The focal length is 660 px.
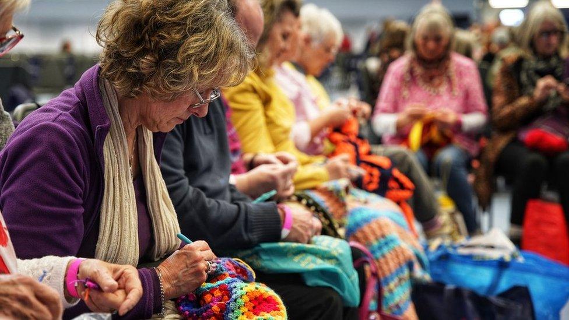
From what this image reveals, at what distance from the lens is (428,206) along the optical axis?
343cm

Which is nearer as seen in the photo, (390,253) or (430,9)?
(390,253)

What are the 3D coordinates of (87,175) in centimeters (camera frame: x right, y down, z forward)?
(-38, 3, 128)

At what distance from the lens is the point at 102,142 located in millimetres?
1289

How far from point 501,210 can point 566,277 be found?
282 centimetres

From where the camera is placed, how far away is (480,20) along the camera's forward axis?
15.4 m

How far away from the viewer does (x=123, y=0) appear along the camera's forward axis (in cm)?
136

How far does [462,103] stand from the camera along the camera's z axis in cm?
409

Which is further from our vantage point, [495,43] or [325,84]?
[325,84]

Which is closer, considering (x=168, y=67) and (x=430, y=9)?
(x=168, y=67)

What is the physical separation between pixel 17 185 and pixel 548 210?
3.22 m

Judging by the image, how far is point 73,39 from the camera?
78.6 ft

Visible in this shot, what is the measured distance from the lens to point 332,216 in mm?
2223

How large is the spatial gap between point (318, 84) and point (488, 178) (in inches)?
49.0

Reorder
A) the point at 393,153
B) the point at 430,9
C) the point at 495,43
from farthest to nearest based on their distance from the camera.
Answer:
the point at 495,43
the point at 430,9
the point at 393,153

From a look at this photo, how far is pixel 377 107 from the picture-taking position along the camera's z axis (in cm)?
426

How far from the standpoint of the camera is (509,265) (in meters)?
2.74

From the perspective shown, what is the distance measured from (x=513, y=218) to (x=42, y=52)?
1516cm

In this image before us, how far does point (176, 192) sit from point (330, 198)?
867 mm

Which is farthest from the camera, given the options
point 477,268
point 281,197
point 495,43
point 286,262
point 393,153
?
point 495,43

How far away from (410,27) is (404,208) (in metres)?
2.45

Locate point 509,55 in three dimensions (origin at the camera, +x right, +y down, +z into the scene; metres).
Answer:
(1.40, -0.65, 4.12)

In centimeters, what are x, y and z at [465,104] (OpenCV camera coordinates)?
(113, -34, 413)
